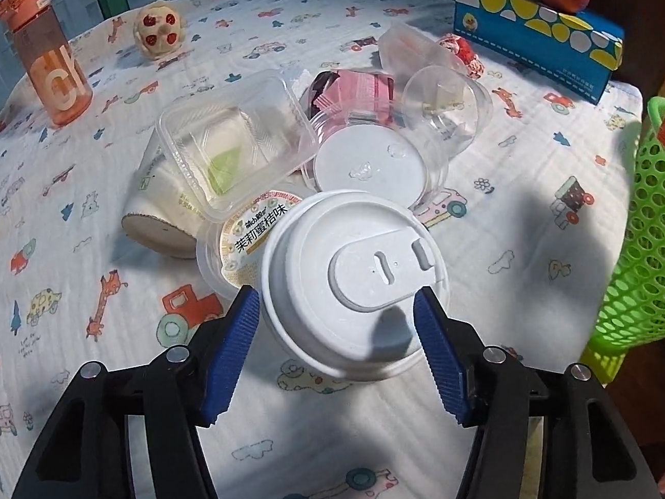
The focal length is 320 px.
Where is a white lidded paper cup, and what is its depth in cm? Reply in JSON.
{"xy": [355, 280], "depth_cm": 12.0}
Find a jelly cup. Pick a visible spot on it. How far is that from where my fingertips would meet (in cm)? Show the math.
Where the fingertips would meet: pixel (336, 294), depth ≈ 13.1 cm
Jelly cup: pixel (242, 244), depth ≈ 15.6 cm
Forward = object depth - fingertip depth = 15.6 - 13.1 = 2.5 cm
Right of the fingertips ≈ -4.8 cm
Down from the fingertips ≈ -1.8 cm
Total distance = √(forward² + right² + down²) = √(2.5² + (-4.8)² + (-1.8)²) = 5.7 cm
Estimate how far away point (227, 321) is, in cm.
9.0
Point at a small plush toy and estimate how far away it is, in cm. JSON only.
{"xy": [160, 26], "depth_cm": 32.4}
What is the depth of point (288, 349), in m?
0.110
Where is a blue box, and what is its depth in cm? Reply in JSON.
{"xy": [534, 29], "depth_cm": 26.6}
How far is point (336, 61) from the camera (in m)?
0.315
